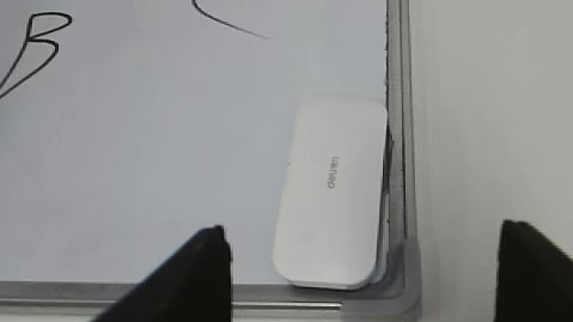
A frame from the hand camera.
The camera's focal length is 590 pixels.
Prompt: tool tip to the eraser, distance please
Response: roughly 23 cm

